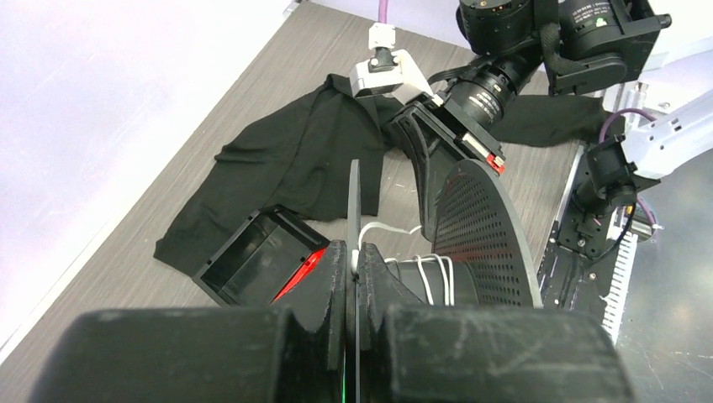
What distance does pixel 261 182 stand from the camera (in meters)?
0.661

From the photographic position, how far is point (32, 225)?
56.8 centimetres

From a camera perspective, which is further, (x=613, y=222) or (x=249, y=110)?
(x=249, y=110)

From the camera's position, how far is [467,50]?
80.3cm

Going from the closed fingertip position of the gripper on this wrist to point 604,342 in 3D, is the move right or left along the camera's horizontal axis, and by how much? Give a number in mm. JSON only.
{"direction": "right", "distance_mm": 24}

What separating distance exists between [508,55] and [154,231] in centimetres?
63.3

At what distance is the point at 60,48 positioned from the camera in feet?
1.674

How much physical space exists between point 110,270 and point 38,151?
22.2 cm

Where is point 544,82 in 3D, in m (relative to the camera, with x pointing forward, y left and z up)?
(0.754, -0.393, 0.254)

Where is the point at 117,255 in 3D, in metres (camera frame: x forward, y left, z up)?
(0.642, 0.426, -0.093)

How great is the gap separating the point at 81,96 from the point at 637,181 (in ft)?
2.715

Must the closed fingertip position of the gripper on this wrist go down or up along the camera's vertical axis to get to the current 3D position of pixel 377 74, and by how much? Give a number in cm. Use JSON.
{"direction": "up", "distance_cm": 13.0}

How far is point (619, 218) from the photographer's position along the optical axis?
60.9 centimetres

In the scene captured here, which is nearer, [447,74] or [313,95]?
[447,74]

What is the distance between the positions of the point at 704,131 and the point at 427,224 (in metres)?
0.366

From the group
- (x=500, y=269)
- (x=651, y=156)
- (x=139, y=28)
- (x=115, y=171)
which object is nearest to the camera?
(x=500, y=269)

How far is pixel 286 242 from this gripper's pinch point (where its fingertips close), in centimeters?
49.9

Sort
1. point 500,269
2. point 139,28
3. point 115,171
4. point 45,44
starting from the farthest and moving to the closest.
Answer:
point 115,171
point 139,28
point 45,44
point 500,269

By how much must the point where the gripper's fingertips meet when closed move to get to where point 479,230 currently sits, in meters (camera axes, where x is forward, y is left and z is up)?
(0.023, -0.061, 0.005)

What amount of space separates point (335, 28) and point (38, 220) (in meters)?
0.698

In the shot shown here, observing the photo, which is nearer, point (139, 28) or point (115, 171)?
point (139, 28)

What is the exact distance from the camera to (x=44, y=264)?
610 mm

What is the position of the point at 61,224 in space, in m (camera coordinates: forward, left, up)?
(0.609, 0.499, -0.035)

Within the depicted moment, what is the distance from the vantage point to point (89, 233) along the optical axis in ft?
2.148

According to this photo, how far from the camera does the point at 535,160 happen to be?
672 mm

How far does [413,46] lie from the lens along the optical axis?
2.687ft

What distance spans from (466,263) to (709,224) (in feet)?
2.203
